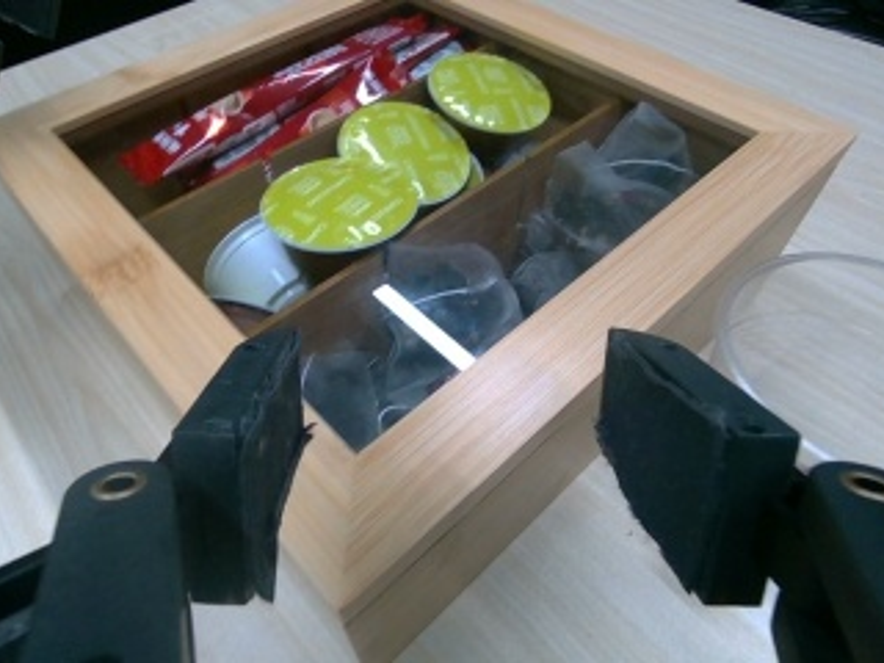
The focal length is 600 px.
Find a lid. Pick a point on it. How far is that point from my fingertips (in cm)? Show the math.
Where the fingertips would meet: pixel (447, 366), depth ≈ 11.2 cm
Lid: pixel (487, 89), depth ≈ 25.1 cm
Forward = object depth − fingertip depth = 25.1 − 11.2 = 13.9 cm
Right of the fingertips ≈ 2.8 cm
Down from the fingertips ≈ -10.8 cm
Distance = √(forward² + right² + down²) = √(13.9² + 2.8² + (-10.8)²) = 17.8 cm
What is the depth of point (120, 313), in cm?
16.4
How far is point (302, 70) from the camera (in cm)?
25.7
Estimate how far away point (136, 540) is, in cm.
5.7
